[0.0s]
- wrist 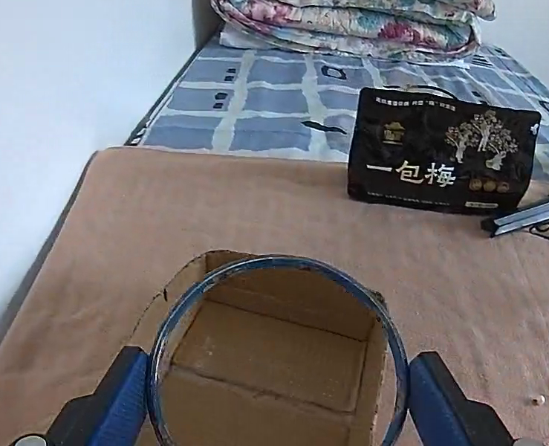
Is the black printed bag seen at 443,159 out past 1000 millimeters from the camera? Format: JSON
{"value": false}

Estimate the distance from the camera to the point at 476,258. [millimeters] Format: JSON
{"value_mm": 499}

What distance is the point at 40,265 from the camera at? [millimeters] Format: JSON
{"value_mm": 470}

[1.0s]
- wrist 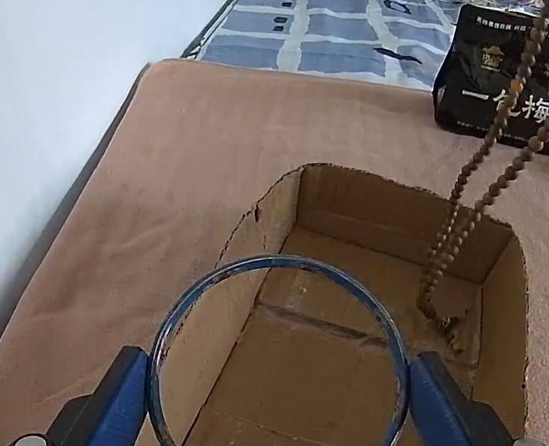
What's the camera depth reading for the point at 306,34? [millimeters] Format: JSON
{"value_mm": 718}

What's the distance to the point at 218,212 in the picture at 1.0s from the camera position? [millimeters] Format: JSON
{"value_mm": 369}

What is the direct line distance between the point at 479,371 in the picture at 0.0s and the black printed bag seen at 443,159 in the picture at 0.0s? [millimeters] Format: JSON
{"value_mm": 263}

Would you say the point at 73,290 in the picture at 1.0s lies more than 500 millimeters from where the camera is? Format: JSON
{"value": false}

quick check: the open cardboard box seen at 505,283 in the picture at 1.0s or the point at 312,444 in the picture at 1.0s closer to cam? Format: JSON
{"value": "point at 312,444 in the picture at 1.0s"}

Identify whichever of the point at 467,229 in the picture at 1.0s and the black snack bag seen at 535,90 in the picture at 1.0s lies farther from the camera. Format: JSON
{"value": "black snack bag seen at 535,90 in the picture at 1.0s"}

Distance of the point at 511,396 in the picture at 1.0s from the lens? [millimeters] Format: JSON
{"value_mm": 207}

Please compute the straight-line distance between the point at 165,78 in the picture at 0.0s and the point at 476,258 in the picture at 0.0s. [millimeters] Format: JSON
{"value_mm": 709}

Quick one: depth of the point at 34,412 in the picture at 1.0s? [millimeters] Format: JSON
{"value_mm": 233}

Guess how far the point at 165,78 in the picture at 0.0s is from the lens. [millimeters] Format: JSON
{"value_mm": 911}

